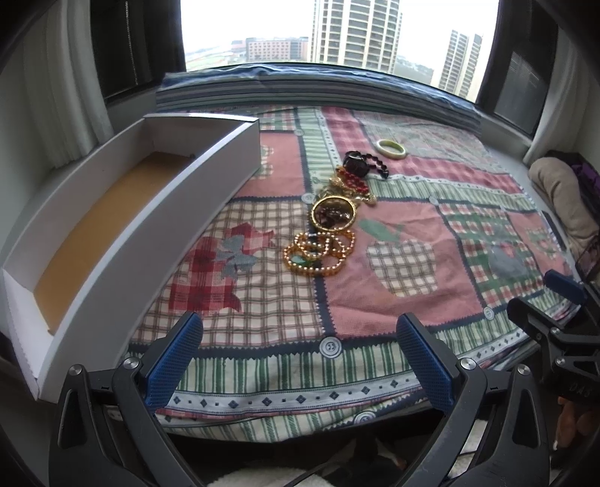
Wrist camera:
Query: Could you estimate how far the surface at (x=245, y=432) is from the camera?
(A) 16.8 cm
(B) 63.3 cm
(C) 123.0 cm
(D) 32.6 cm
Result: A
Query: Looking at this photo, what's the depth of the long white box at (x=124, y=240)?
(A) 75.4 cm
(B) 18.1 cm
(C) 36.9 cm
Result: B
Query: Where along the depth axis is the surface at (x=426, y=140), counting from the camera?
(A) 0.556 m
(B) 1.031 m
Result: A
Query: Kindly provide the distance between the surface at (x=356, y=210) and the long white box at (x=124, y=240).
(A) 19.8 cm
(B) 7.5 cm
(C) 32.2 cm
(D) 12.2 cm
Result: C
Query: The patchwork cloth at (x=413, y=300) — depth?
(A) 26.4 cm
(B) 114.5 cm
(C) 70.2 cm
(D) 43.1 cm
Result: A
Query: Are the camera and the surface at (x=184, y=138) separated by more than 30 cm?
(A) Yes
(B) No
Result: A
